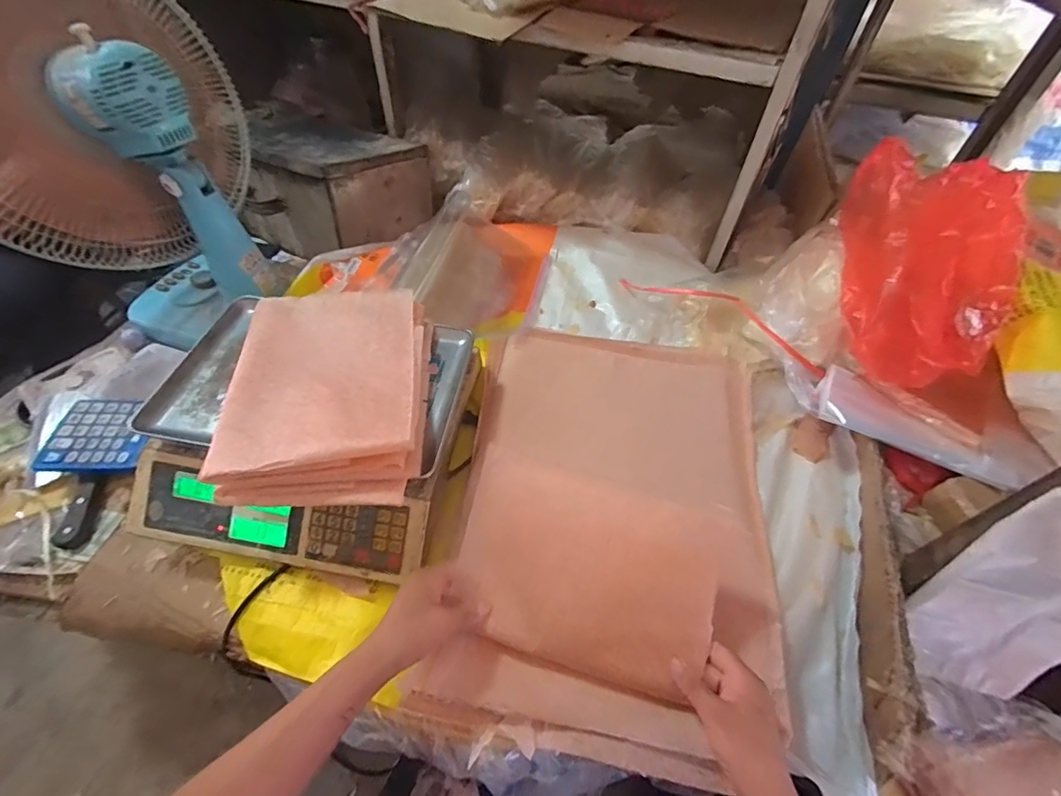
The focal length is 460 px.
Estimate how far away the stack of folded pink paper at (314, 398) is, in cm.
52.6
